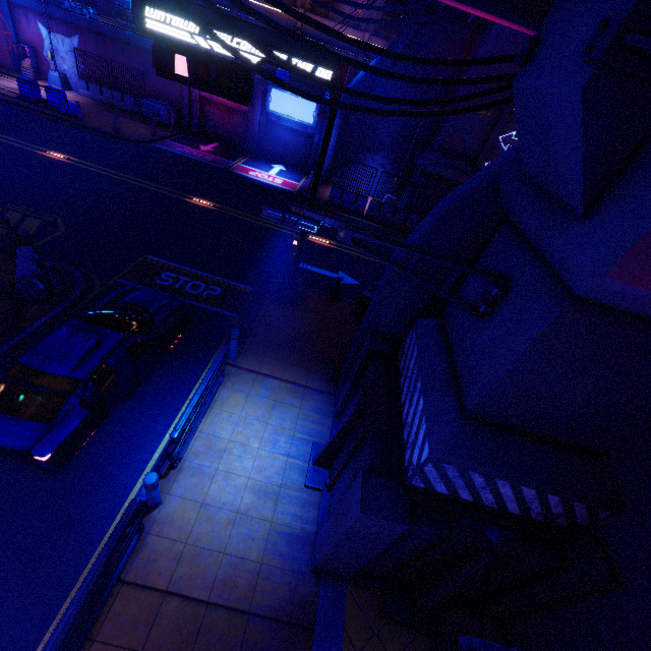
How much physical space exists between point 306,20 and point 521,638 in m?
11.4

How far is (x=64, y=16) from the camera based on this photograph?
2188 cm

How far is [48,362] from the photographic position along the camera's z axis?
6.07 meters

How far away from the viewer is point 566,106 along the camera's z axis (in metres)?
2.61

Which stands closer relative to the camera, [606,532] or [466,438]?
[466,438]

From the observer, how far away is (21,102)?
20000 mm

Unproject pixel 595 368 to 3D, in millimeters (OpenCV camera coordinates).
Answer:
(2907, 465, 3504)

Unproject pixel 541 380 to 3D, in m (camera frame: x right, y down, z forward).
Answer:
(2.47, 0.63, 3.71)

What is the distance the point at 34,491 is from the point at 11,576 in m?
1.31

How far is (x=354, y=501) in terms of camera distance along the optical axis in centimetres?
470

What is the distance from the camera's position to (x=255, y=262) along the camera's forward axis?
13.8 m

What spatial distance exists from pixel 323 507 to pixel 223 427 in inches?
114

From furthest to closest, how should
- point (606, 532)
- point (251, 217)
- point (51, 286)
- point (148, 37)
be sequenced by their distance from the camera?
1. point (148, 37)
2. point (251, 217)
3. point (51, 286)
4. point (606, 532)

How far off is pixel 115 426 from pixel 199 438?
73.7 inches

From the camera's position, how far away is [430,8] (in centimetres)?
1805

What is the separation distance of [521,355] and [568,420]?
133 cm

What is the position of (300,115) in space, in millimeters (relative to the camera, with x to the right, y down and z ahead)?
(-1785, -15044, 23312)

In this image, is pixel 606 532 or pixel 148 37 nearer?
pixel 606 532

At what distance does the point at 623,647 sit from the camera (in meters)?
4.33

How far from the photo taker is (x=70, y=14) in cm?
2177

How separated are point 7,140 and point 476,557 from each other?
2465cm

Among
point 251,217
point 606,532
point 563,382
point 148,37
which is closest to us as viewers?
point 563,382

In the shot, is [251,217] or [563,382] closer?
[563,382]
